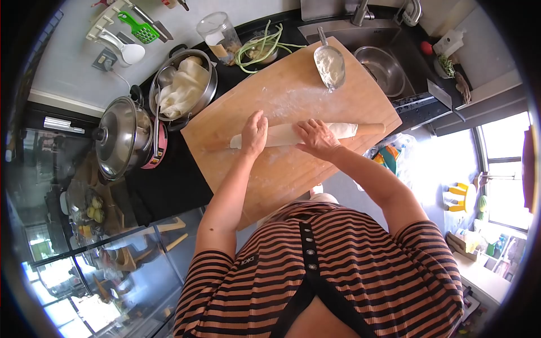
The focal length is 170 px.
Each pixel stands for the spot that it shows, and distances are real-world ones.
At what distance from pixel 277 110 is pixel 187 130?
0.304 meters

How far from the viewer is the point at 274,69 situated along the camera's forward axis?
49.6 centimetres

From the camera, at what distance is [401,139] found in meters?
0.478

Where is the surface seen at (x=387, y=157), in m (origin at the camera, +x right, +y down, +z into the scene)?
(0.400, -0.041, 0.502)

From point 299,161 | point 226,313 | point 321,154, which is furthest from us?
point 299,161

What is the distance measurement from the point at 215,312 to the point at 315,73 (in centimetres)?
59.7

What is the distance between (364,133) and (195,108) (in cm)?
52.8

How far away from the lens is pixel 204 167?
0.526 m

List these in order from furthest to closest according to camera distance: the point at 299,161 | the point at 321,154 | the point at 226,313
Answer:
1. the point at 299,161
2. the point at 321,154
3. the point at 226,313

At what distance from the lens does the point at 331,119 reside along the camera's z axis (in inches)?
18.69

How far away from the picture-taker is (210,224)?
1.004 ft

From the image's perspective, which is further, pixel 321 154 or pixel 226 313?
pixel 321 154

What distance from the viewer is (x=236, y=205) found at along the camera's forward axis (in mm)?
350

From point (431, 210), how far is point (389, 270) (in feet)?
5.346

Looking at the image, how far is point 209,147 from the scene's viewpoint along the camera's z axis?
0.516 metres

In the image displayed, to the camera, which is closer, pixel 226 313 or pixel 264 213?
pixel 226 313

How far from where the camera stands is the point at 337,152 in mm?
380

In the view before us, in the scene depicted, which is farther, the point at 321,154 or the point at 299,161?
the point at 299,161

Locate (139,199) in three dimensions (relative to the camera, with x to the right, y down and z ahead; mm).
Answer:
(-545, 124, 565)

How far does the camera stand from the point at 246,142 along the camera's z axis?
0.406 m

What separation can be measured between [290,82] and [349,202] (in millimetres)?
1015

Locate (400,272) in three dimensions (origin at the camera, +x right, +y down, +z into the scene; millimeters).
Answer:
(152, 120, 134)

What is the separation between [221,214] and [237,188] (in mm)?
66
